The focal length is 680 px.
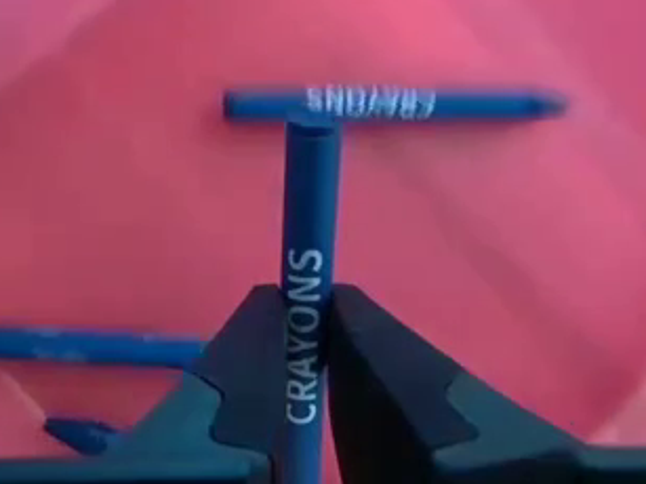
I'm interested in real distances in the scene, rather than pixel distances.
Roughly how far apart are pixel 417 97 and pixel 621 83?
0.209 feet

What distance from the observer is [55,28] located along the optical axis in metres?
0.16

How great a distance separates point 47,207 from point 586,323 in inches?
5.61

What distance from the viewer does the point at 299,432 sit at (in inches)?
4.14

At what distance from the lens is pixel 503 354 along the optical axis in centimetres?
18.6

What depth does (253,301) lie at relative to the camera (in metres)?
0.10

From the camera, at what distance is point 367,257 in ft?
0.58

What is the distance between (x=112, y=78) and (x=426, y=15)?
0.08 m

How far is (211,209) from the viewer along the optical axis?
16.7 cm

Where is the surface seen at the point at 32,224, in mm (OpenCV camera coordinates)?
(-69, -4, 157)

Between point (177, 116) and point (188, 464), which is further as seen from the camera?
point (177, 116)

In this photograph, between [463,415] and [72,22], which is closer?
[463,415]

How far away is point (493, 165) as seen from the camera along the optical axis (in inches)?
7.34

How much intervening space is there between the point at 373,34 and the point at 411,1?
15 millimetres

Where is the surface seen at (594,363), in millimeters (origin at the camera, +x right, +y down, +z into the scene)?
(71, 32, 192)

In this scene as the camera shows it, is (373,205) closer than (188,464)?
No

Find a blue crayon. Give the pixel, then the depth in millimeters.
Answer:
(306, 259), 99 millimeters

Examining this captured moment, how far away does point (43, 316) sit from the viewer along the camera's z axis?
15.7 centimetres
